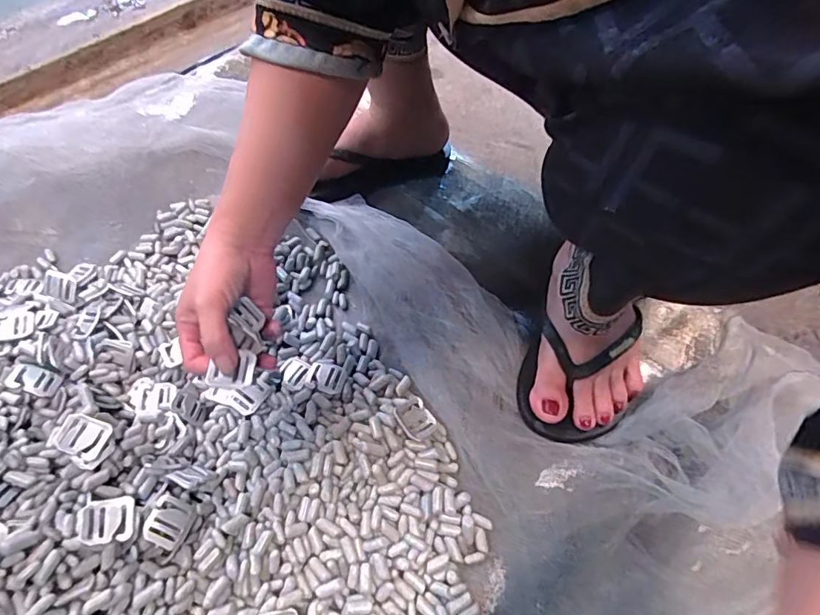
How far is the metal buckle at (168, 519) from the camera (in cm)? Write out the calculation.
Opposite edges: (181, 500), (156, 546)
True size ≈ 4.0 cm
Size in pixels = √((181 - 156)² + (546 - 500)²) = 52 px
Focal length ≈ 480 px
Distance = focal length × true size / size in pixels = 480 × 4.0 / 52 = 36.9 cm
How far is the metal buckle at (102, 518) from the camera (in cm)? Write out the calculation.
Opposite edges: (76, 520), (134, 520)
True size ≈ 4.2 cm
Size in pixels = 134 - 76 = 58 px
Distance = focal length × true size / size in pixels = 480 × 4.2 / 58 = 34.8 cm
